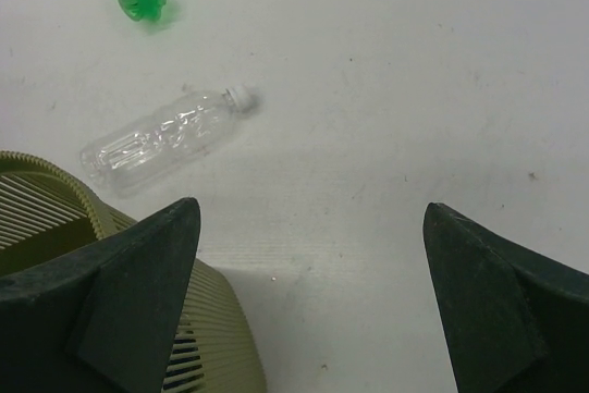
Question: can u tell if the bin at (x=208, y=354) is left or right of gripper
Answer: left

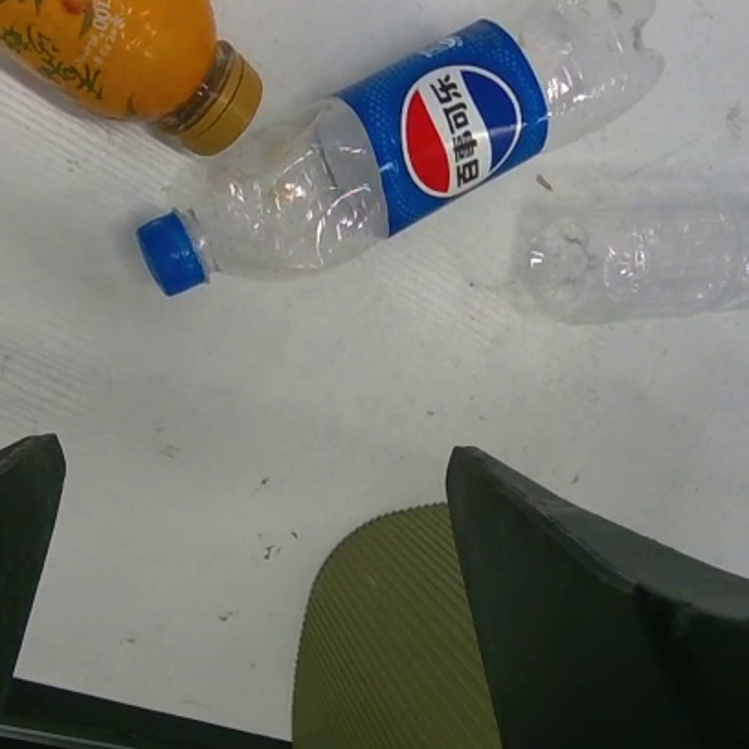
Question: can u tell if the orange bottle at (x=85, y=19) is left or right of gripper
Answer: left

